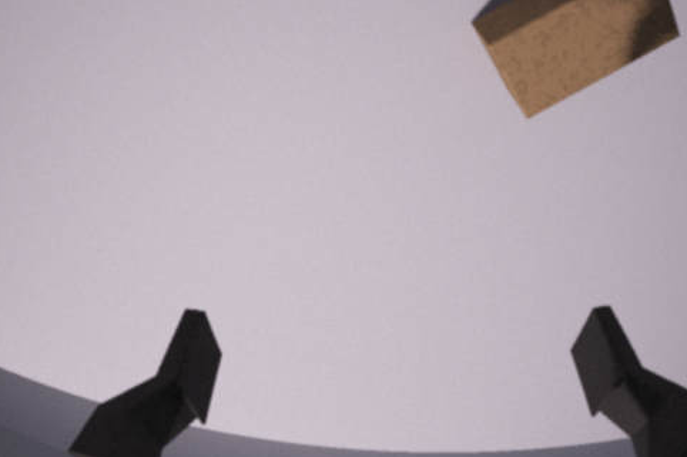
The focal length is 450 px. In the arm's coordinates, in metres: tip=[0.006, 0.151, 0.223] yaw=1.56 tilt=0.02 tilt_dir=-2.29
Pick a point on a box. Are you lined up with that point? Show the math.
Box: pixel (577, 27)
Where the gripper would land: (390, 119)
Offset right in the image ≈ 0.073 m
Offset up in the image ≈ 0.064 m
Image right, in the arm's axes = (cos(yaw), sin(yaw)) = (cos(1.56), sin(1.56)) = (0.011, 1.000)
Image up, in the arm's axes = (-sin(yaw), cos(yaw)) = (-1.000, 0.011)
Move = offset right × image right + offset up × image up = 0.073 × (0.011, 1.000) + 0.064 × (-1.000, 0.011) = (-0.063, 0.074) m
Target = tip + move = (0.006, 0.151) + (-0.063, 0.074) = (-0.057, 0.225) m
Length of the move = √((-0.063)² + 0.074²) = 0.097 m
Lined up (within 0.02 m)? 0.097 ≥ 0.02, so no
